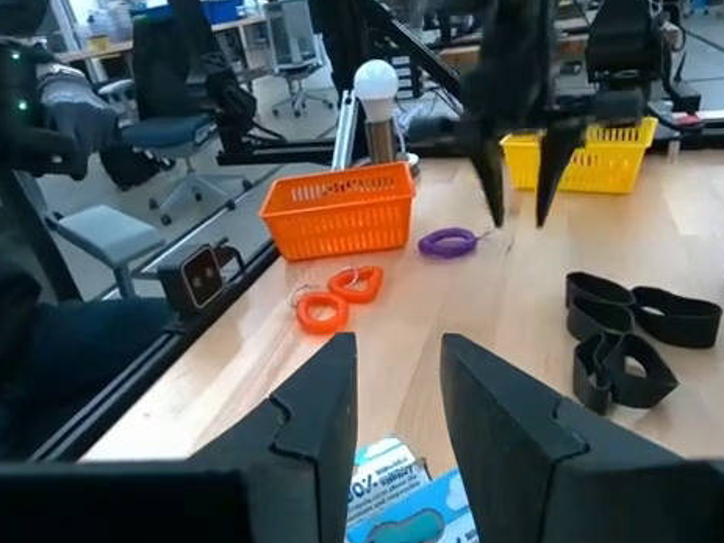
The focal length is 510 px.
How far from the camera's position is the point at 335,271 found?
48.3cm

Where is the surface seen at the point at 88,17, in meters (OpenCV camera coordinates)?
(-1.866, -1.727, 3.405)

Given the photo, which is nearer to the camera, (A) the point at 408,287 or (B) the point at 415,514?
(B) the point at 415,514

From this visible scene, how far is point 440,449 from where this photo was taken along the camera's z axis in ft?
0.927

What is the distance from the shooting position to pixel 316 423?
66 mm

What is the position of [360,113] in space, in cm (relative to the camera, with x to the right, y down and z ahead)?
(-0.2, -22.9, 73.4)

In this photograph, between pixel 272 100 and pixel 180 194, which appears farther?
pixel 272 100

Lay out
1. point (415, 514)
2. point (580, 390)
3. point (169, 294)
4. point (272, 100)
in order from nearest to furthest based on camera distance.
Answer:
point (415, 514)
point (580, 390)
point (169, 294)
point (272, 100)

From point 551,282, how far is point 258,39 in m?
5.100

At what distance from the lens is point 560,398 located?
0.075 m

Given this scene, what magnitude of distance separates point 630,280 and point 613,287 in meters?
0.051

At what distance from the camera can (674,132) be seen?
2.079ft

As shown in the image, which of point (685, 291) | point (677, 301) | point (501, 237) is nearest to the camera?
point (677, 301)

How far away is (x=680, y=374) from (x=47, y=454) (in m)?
0.397

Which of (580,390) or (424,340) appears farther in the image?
(424,340)

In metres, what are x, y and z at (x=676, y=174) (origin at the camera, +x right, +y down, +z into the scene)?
(0.356, -0.110, 0.573)

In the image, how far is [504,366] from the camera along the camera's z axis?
0.087m

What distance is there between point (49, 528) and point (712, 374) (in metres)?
0.357

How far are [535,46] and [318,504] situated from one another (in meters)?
0.360

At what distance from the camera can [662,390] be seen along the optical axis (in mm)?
278

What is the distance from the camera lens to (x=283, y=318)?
1.388 ft

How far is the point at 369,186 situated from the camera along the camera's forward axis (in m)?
0.568

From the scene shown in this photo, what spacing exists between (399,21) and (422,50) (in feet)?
0.166
